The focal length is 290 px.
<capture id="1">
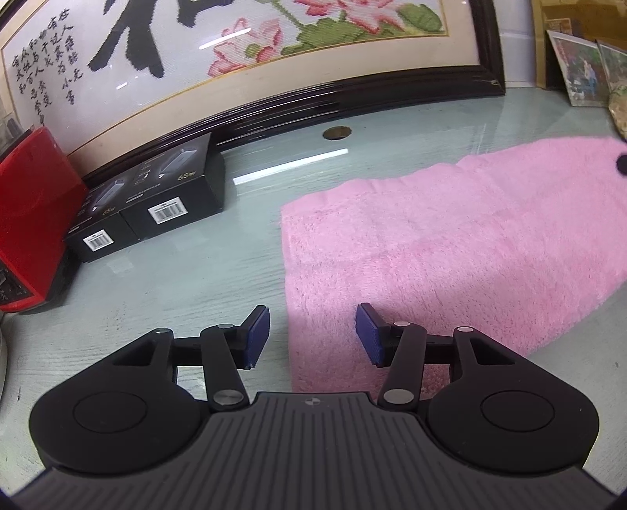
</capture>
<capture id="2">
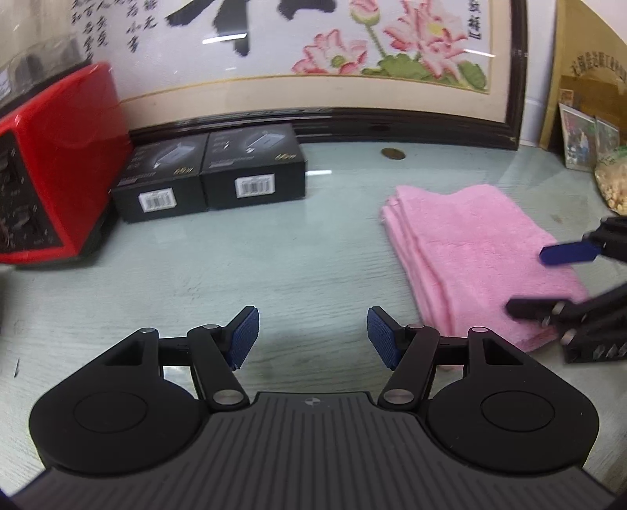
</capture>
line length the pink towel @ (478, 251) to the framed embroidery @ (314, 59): 318 mm
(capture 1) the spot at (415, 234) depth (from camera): 186 mm
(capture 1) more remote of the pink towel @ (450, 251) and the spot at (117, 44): the spot at (117, 44)
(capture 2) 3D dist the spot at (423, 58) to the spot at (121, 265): 475 mm
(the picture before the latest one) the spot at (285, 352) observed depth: 176 mm
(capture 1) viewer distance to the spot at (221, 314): 206 mm
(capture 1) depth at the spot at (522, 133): 282 mm
